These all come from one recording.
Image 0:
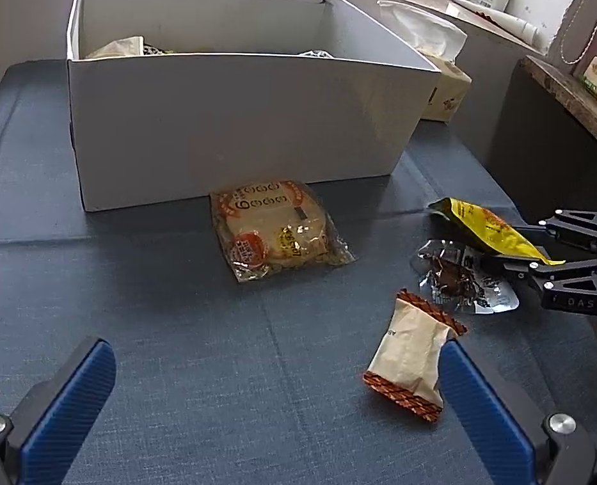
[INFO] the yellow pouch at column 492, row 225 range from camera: 30 centimeters.
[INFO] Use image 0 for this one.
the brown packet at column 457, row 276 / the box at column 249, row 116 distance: 20 centimeters.
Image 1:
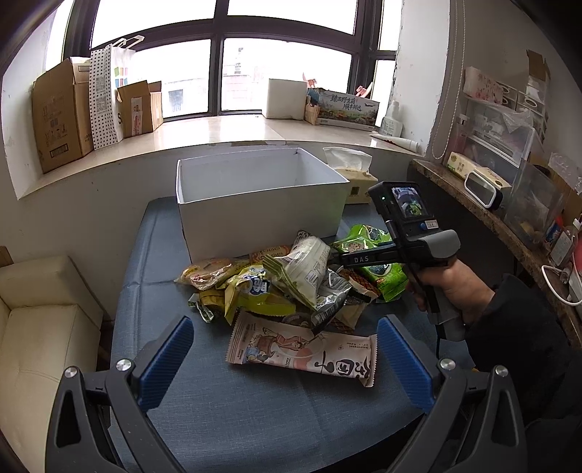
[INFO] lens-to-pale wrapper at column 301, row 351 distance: 24 centimeters.
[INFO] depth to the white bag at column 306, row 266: 25 centimeters.
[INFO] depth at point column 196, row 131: 60 centimeters.
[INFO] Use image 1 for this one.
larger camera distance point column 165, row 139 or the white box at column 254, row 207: Point column 165, row 139.
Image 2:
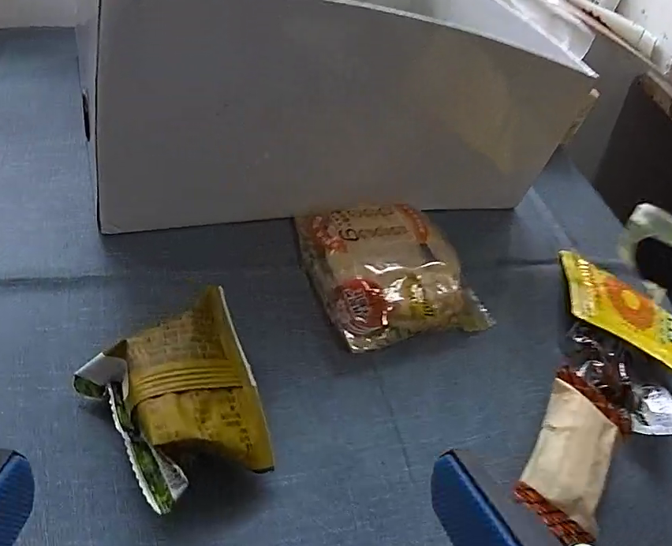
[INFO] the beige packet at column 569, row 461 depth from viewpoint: 19 centimeters.
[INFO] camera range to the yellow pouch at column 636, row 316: 28 centimeters.
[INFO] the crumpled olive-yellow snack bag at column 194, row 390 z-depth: 14 centimeters.
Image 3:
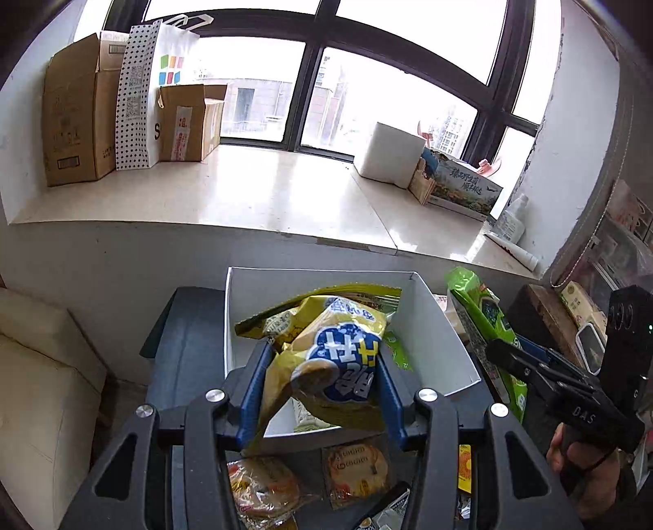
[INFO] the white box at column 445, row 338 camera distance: 32 centimeters.
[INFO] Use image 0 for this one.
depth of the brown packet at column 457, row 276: 29 centimeters.
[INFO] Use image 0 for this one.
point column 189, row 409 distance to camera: 19 centimeters.
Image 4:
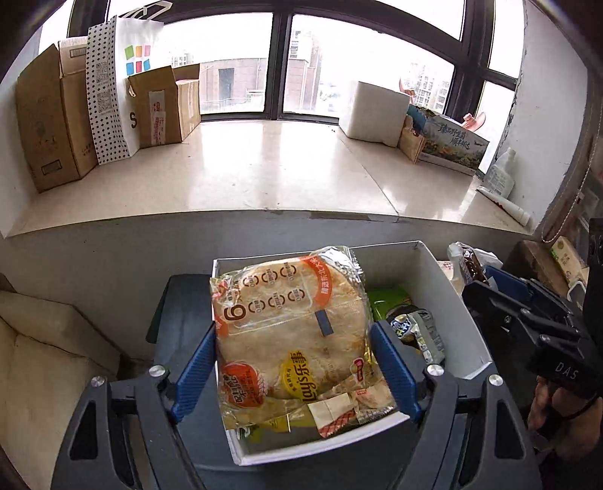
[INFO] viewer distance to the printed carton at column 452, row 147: 53 centimeters.
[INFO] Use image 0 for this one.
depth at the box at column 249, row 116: 26 centimeters.
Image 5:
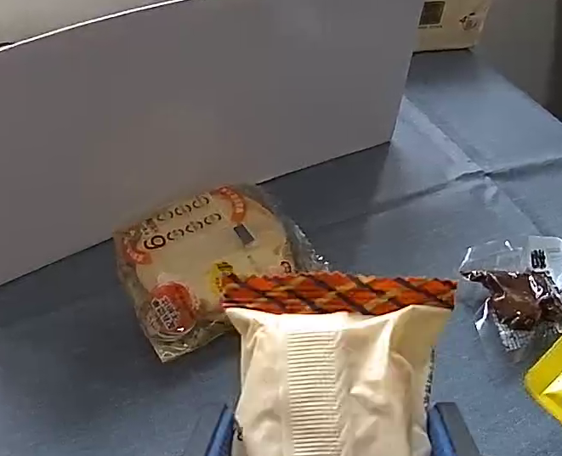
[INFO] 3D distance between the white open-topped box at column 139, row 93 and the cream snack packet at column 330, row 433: 17 centimeters.
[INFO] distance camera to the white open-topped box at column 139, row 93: 22 centimeters.
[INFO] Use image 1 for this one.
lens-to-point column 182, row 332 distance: 9 centimeters.
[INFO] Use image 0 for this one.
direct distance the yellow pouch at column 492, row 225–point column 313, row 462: 23 centimeters.
